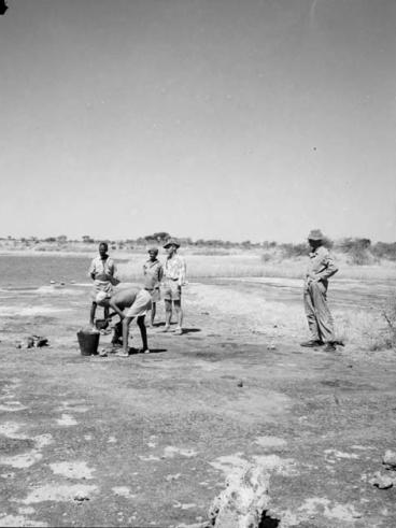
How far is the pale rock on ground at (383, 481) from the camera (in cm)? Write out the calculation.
Edge pixels: (369, 481), (394, 481)
Real size ≈ 19.6 cm
Size in pixels = 394 - 369 = 25 px
Focal length ≈ 510 px
Depth = focal length × real size / size in pixels = 510 × 19.6 / 25 = 399.8 cm
